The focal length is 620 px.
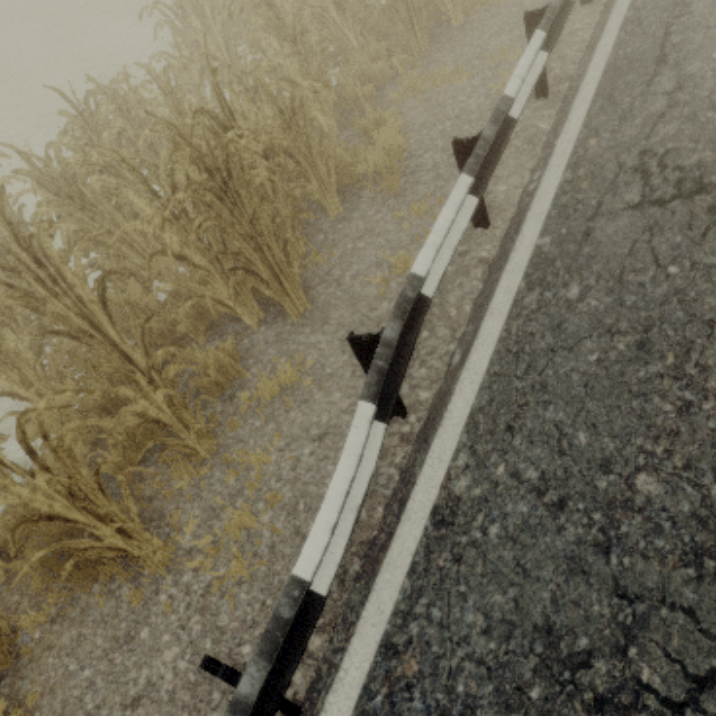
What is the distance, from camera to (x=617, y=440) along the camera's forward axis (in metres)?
3.64

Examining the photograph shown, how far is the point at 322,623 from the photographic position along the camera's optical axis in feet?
12.3

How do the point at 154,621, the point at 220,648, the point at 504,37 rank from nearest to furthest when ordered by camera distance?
the point at 220,648, the point at 154,621, the point at 504,37

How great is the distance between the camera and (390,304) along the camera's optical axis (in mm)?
5281

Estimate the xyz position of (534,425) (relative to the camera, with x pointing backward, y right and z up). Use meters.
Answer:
(-3.91, 1.10, -0.41)

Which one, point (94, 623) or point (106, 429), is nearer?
point (94, 623)

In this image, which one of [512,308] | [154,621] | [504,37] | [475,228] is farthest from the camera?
[504,37]

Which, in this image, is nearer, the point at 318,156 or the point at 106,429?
the point at 106,429

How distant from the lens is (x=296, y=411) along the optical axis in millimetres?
4888

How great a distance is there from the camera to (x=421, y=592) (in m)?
3.53

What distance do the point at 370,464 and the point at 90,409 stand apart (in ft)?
9.92

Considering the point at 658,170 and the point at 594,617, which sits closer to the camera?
the point at 594,617

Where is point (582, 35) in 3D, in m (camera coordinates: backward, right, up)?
(-6.87, 2.54, 3.65)

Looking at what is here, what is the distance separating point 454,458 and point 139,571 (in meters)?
2.37

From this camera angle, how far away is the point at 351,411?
15.4 feet

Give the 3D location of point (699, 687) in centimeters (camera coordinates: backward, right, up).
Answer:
(-280, 149, -143)

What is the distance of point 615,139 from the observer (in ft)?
17.6

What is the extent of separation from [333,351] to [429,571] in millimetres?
2105

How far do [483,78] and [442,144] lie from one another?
4.16ft

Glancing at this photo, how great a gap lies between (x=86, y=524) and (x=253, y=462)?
116 cm

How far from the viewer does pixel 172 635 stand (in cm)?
407

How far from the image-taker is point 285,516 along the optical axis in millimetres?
4333

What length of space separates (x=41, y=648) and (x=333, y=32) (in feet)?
25.9
